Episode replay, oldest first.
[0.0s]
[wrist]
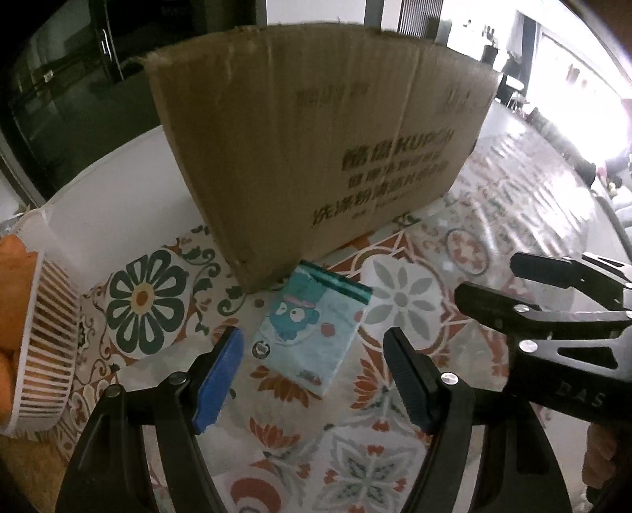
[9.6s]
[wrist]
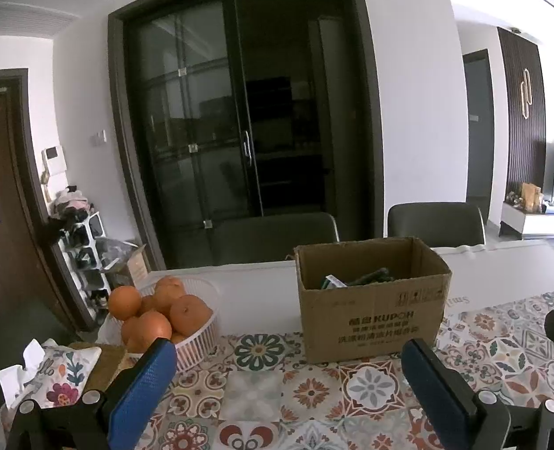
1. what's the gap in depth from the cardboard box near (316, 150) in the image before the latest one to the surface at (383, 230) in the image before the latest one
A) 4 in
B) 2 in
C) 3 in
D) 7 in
A
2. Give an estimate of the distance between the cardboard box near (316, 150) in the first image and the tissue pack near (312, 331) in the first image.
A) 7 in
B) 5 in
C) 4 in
C
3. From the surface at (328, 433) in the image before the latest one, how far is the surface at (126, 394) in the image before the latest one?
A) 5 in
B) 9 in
A
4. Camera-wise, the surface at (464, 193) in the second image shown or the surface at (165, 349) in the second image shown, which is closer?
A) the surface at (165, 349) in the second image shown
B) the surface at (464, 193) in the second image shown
A
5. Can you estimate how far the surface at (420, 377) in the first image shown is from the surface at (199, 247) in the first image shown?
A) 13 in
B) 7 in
B
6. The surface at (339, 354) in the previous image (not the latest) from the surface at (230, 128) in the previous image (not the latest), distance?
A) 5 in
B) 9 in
A
